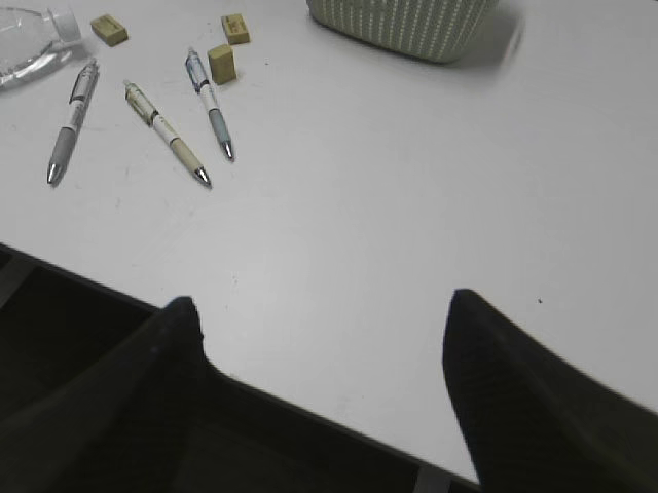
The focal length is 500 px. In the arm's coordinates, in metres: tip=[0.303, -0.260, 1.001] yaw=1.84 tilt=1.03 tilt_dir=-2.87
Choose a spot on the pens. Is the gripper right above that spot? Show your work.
Pens: at (170, 135)
Going straight down, the gripper lands at: (319, 480)
Gap right in the picture ≈ -0.127 m
Gap up in the picture ≈ 0.268 m
Picture right, in the arm's axes = (cos(yaw), sin(yaw)) = (cos(1.84), sin(1.84)) = (-0.266, 0.964)
Picture up, in the arm's axes = (-sin(yaw), cos(yaw)) = (-0.964, -0.266)
Move = gap right × picture right + gap up × picture up = -0.127 × (-0.266, 0.964) + 0.268 × (-0.964, -0.266) = (-0.225, -0.194) m
Goal = tip + move = (0.303, -0.260) + (-0.225, -0.194) = (0.078, -0.454) m
Length of the move = √((-0.225)² + (-0.194)²) = 0.297 m
Lined up (within 0.02 m)? 0.297 ≥ 0.02, so no
